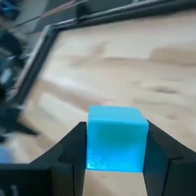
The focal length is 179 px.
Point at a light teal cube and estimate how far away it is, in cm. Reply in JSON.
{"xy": [115, 138], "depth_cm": 9.0}
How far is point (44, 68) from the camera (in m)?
0.624
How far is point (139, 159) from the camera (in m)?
0.089
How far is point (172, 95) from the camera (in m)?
0.259
